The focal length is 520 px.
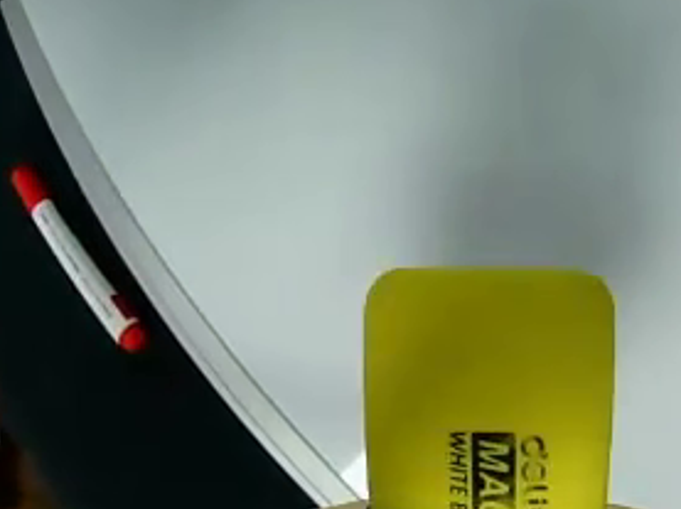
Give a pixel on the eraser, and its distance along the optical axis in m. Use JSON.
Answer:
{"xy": [490, 473], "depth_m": 0.086}

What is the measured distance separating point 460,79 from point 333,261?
0.098 m

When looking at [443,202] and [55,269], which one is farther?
[55,269]

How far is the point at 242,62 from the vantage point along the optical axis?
247mm

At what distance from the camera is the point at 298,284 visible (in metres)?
0.229

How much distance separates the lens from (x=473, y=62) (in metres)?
0.219

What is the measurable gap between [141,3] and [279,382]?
0.229 metres

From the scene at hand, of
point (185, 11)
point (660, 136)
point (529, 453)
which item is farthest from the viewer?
point (185, 11)

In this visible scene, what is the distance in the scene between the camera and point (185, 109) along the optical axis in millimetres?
252

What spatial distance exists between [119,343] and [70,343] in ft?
0.156

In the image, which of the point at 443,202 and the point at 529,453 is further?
the point at 443,202

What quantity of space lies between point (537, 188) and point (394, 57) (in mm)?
89

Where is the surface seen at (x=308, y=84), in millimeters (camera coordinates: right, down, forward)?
(-18, -79, 236)

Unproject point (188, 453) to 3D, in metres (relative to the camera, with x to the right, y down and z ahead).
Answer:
(-0.082, 0.096, 0.241)

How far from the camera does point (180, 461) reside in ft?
0.794

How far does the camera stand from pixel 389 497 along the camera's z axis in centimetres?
9.1

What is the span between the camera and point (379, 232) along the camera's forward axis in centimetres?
22.2

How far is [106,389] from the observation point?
0.840ft
